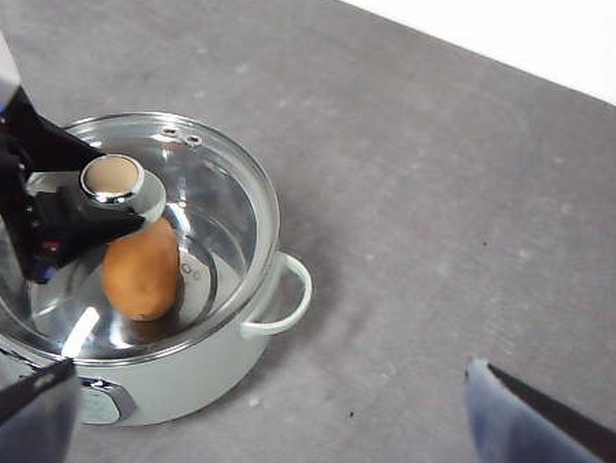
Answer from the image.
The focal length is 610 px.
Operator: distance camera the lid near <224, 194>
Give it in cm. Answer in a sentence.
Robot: By my estimate, the lid near <224, 194> is 52.3 cm from the camera.
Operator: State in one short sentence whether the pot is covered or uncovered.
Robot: The pot is covered with a glass lid.
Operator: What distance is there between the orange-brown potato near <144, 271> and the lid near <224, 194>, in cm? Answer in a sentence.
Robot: The Euclidean distance from the orange-brown potato near <144, 271> to the lid near <224, 194> measures 9.5 cm.
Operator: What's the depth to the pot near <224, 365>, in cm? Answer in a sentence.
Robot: The depth at the pot near <224, 365> is 46.7 cm.
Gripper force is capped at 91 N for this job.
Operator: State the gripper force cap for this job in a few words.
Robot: 91 N
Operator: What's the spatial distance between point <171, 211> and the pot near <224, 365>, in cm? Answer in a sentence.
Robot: The real-world distance between point <171, 211> and the pot near <224, 365> is approximately 15.4 cm.
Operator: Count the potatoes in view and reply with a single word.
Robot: One
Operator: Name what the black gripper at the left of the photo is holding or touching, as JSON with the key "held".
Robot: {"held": "lid knob"}
